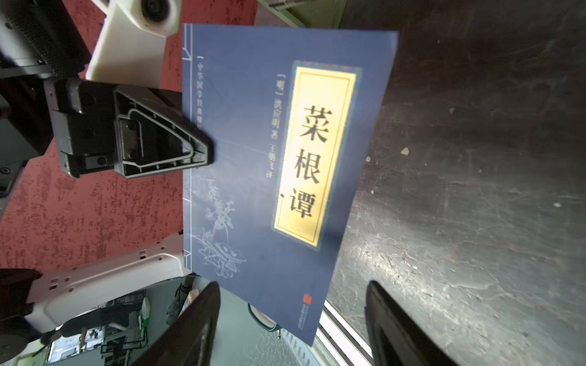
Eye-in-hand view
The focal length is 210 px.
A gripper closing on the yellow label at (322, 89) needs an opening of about 3 cm.
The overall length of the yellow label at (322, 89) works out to 9 cm.
